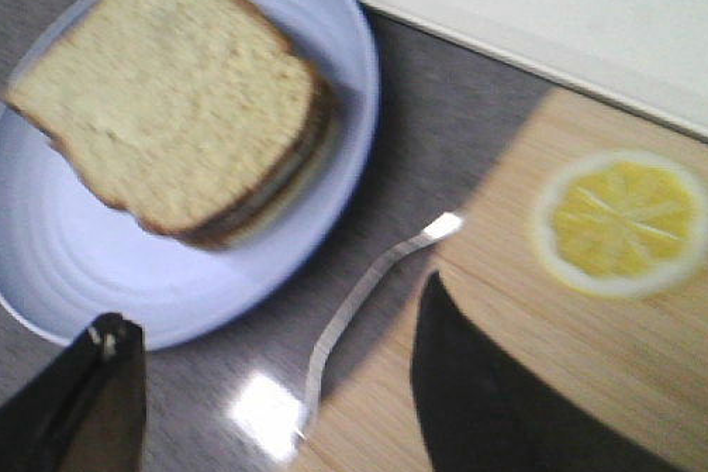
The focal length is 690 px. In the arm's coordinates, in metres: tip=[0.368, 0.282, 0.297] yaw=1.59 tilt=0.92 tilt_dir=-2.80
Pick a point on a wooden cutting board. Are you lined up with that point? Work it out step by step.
Wooden cutting board: at (635, 361)
Where the gripper would land if lowered straight down: (463, 456)
Offset right in the image ≈ 0.063 m
Offset up in the image ≈ 0.025 m
Image right, in the arm's axes = (cos(yaw), sin(yaw)) = (cos(1.59), sin(1.59)) = (-0.019, 1.000)
Image up, in the arm's axes = (-sin(yaw), cos(yaw)) = (-1.000, -0.019)
Move = offset right · image right + offset up · image up = 0.063 · (-0.019, 1.000) + 0.025 · (-1.000, -0.019) = (-0.026, 0.063) m
Goal = tip + move = (0.368, 0.282) + (-0.026, 0.063) = (0.342, 0.345) m
Distance to move = √((-0.026)² + 0.063²) = 0.068 m
Lined up (within 0.02 m)? 0.068 ≥ 0.02, so no
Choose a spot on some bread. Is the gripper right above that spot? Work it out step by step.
Bread: at (175, 99)
Where the gripper would land if lowered straight down: (463, 456)
Offset right in the image ≈ -0.093 m
Offset up in the image ≈ 0.148 m
Image right, in the arm's axes = (cos(yaw), sin(yaw)) = (cos(1.59), sin(1.59)) = (-0.019, 1.000)
Image up, in the arm's axes = (-sin(yaw), cos(yaw)) = (-1.000, -0.019)
Move = offset right · image right + offset up · image up = -0.093 · (-0.019, 1.000) + 0.148 · (-1.000, -0.019) = (-0.146, -0.096) m
Goal = tip + move = (0.368, 0.282) + (-0.146, -0.096) = (0.222, 0.186) m
Distance to move = √((-0.146)² + (-0.096)²) = 0.175 m
Lined up (within 0.02 m)? 0.175 ≥ 0.02, so no
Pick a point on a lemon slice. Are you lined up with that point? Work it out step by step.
Lemon slice: at (622, 223)
Where the gripper would land if lowered straight down: (463, 456)
Offset right in the image ≈ 0.070 m
Offset up in the image ≈ 0.071 m
Image right, in the arm's axes = (cos(yaw), sin(yaw)) = (cos(1.59), sin(1.59)) = (-0.019, 1.000)
Image up, in the arm's axes = (-sin(yaw), cos(yaw)) = (-1.000, -0.019)
Move = offset right · image right + offset up · image up = 0.070 · (-0.019, 1.000) + 0.071 · (-1.000, -0.019) = (-0.072, 0.069) m
Goal = tip + move = (0.368, 0.282) + (-0.072, 0.069) = (0.296, 0.351) m
Distance to move = √((-0.072)² + 0.069²) = 0.100 m
Lined up (within 0.02 m)? 0.100 ≥ 0.02, so no
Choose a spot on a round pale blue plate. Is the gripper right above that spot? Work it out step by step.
Round pale blue plate: at (62, 258)
Where the gripper would land if lowered straight down: (463, 456)
Offset right in the image ≈ -0.191 m
Offset up in the image ≈ 0.107 m
Image right, in the arm's axes = (cos(yaw), sin(yaw)) = (cos(1.59), sin(1.59)) = (-0.019, 1.000)
Image up, in the arm's axes = (-sin(yaw), cos(yaw)) = (-1.000, -0.019)
Move = offset right · image right + offset up · image up = -0.191 · (-0.019, 1.000) + 0.107 · (-1.000, -0.019) = (-0.103, -0.193) m
Goal = tip + move = (0.368, 0.282) + (-0.103, -0.193) = (0.265, 0.089) m
Distance to move = √((-0.103)² + (-0.193)²) = 0.219 m
Lined up (within 0.02 m)? 0.219 ≥ 0.02, so no
